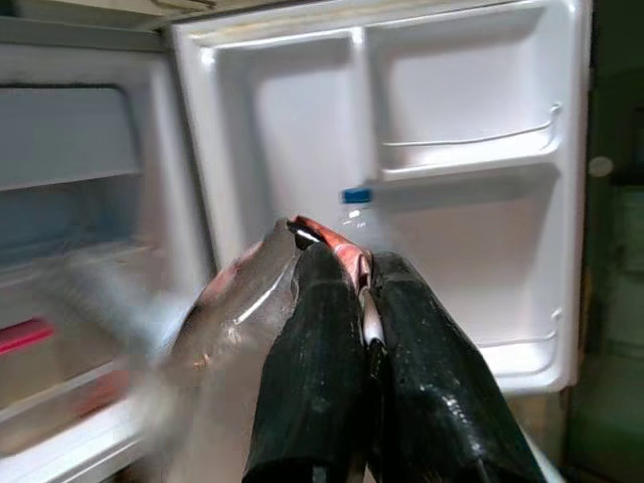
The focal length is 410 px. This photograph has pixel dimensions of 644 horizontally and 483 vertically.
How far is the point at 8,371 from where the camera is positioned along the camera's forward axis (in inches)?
19.05

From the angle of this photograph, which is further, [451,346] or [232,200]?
[232,200]

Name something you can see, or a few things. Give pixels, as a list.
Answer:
- clear food packet [246,301]

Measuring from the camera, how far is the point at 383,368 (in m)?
0.062

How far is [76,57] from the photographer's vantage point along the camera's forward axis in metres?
0.426

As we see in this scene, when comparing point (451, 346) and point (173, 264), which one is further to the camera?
point (173, 264)

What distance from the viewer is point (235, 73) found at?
39.8cm

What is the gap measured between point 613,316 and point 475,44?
765mm

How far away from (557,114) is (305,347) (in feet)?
1.310

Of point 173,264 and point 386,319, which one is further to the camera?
point 173,264

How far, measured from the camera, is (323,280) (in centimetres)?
7.5

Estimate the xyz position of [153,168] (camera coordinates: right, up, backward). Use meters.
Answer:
(-0.203, 0.083, -0.486)

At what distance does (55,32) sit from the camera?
1.281 ft

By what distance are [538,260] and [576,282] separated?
3.9cm

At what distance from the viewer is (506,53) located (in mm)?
381

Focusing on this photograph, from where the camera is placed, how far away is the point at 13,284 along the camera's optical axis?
485mm

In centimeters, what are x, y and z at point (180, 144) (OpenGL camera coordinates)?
(-16.0, 10.5, -45.6)

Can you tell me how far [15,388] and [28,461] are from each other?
0.086m
